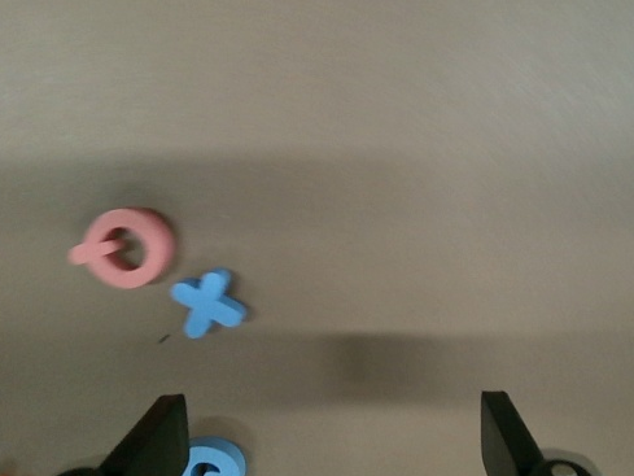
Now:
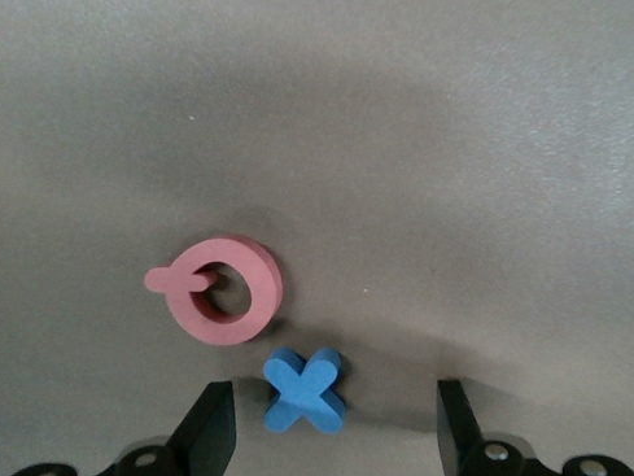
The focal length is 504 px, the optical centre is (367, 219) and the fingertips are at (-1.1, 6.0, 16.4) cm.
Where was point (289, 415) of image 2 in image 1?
[202, 322]
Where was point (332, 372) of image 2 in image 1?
[223, 282]
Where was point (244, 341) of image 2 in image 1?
[151, 279]
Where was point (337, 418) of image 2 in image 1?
[237, 313]
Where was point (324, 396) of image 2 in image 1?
[221, 300]
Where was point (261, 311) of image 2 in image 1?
[160, 254]
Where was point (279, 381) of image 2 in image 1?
[186, 299]
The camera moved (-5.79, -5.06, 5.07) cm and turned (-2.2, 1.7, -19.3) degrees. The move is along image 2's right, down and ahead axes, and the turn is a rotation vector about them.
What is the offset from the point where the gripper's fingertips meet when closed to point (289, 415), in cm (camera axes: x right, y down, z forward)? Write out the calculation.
Same point in image 1: (202, 322)
Lens distortion: small
Without the rotation = (202, 322) rotated by (2.2, -1.7, 19.3) degrees = (165, 240)
Parallax in y = 240 − 415 = -175 px
Pixels from centre = 240 − 219 = 21 px
Depth = (focal length × move down − pixels from centre × move ahead) ÷ parallax = (504 × (-5.06) − 21 × 5.07) ÷ (-175) = (-2550.24 − 106.47) ÷ (-175) = -2656.71 ÷ (-175) = 15.2 cm
Right of the camera = (x − centre x) × depth ÷ focal length = (289 − 367) × 15.2 ÷ 504 = -2.4 cm
Down from the camera = (y − centre y) × depth ÷ focal length = (415 − 219) × 15.2 ÷ 504 = 5.9 cm
Offset = (right, down, depth) − fingertips = (-2.4, 5.9, 15.2) − (-1.1, 6.0, 16.4) = (-1.3, -0.1, -1.2) cm
Would the fingertips close on that exact spot? yes
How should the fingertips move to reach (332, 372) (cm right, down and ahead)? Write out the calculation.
Same point in image 1: (223, 282)
Lens distortion: small
Without the rotation = (223, 282) rotated by (2.2, -1.7, 19.3) degrees = (198, 209)
Parallax in y = 209 − 372 = -163 px
Pixels from centre = 209 − 219 = -10 px
Depth = (focal length × move down − pixels from centre × move ahead) ÷ parallax = (504 × (-5.06) − (-10) × 5.07) ÷ (-163) = (-2550.24 − (-50.7)) ÷ (-163) = -2499.54 ÷ (-163) = 15.3 cm
Right of the camera = (x − centre x) × depth ÷ focal length = (332 − 367) × 15.3 ÷ 504 = -1.1 cm
Down from the camera = (y − centre y) × depth ÷ focal length = (372 − 219) × 15.3 ÷ 504 = 4.6 cm
Offset = (right, down, depth) − fingertips = (-1.1, 4.6, 15.3) − (-1.1, 6.0, 16.4) = (0.0, -1.4, -1.1) cm
Would the fingertips close on that exact spot? maybe
